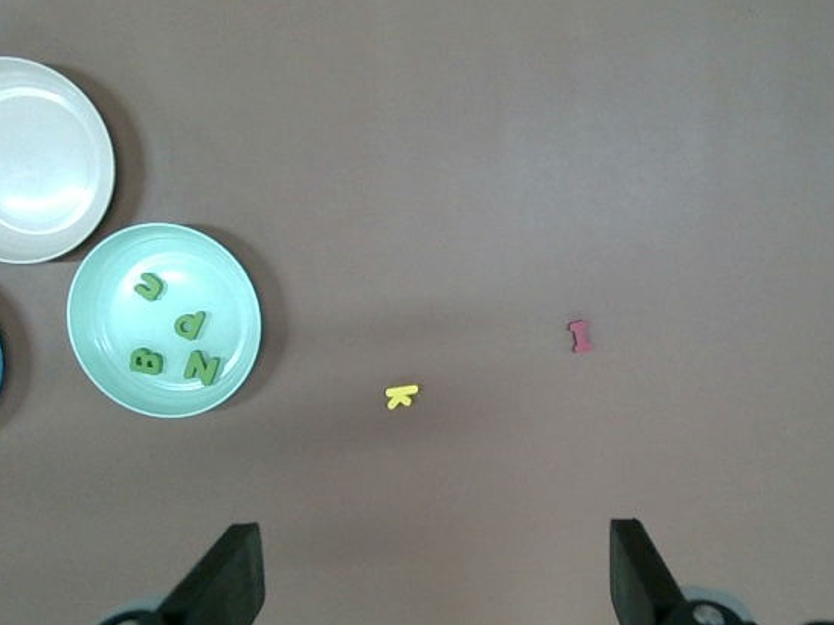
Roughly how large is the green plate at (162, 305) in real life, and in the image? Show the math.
Actual span ≈ 19.7 cm
Edges: (163, 224), (163, 416)
Span in the image = 416 − 224 = 192 px
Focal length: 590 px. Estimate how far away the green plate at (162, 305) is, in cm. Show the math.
Depth = focal length × actual span ÷ span in the image = 590 × 19.7 ÷ 192 = 60.5 cm
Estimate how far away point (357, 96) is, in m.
0.585
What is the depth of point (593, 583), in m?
0.643
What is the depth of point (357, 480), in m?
0.634
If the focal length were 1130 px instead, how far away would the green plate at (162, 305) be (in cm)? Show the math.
Depth = focal length × actual span ÷ span in the image = 1130 × 19.7 ÷ 192 = 115.9 cm
